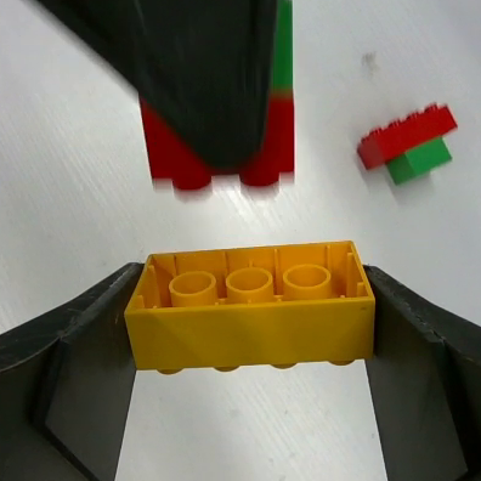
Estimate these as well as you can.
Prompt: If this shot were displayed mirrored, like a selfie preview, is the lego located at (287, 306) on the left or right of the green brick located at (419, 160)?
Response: right

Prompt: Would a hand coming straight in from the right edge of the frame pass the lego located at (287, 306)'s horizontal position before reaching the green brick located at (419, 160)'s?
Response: no

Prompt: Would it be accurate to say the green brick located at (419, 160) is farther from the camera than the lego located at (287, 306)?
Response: yes

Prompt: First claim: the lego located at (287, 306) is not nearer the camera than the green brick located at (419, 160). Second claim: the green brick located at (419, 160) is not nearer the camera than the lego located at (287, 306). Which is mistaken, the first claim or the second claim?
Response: the first claim

